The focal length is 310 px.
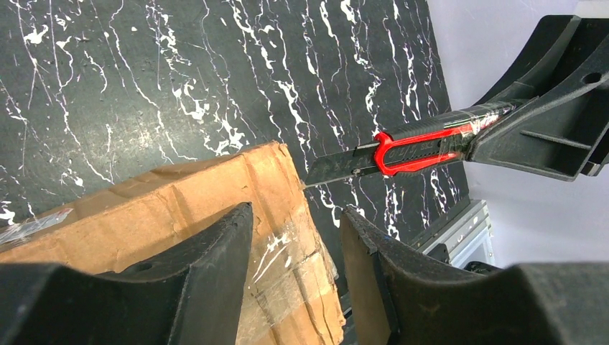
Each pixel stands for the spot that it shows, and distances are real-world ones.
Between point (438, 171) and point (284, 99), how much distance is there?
380 millimetres

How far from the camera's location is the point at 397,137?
0.176 meters

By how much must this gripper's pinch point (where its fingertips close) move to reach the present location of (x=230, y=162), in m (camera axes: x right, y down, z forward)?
(-0.031, -0.024, 0.003)

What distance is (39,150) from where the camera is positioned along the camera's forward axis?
0.270m

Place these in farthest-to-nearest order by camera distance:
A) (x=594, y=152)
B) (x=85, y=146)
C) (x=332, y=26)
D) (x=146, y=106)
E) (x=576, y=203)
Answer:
(x=576, y=203), (x=332, y=26), (x=146, y=106), (x=85, y=146), (x=594, y=152)

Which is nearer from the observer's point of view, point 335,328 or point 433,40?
point 335,328

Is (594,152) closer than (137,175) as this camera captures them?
Yes

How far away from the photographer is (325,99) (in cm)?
46.0

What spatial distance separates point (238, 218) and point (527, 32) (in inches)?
26.09

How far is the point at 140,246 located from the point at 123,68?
25.1cm

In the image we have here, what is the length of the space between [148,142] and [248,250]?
0.768 ft

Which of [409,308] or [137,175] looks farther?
[137,175]

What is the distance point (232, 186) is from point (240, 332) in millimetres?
72

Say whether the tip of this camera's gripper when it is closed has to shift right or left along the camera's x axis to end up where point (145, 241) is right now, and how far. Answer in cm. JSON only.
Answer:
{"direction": "left", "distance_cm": 6.2}

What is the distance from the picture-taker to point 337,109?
47.2cm

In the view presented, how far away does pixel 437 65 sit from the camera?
635 mm

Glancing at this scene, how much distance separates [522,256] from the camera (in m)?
0.700

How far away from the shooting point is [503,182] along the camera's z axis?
66.9 centimetres

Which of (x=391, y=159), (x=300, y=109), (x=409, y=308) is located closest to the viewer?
(x=409, y=308)

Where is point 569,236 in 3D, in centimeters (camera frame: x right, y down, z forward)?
(54.1, 12.3, 61.3)

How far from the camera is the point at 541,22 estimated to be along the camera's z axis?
0.727ft

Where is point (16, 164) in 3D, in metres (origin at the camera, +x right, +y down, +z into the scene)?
(-0.241, -0.010, 0.261)

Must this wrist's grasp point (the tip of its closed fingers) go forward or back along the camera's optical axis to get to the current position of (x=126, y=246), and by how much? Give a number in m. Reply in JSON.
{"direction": "back", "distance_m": 0.022}

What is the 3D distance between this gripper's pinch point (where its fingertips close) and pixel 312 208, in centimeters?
29.3

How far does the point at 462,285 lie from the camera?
41mm

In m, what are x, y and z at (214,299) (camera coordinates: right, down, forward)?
(-0.023, 0.034, 0.086)

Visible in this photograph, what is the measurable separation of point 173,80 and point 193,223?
0.249 metres
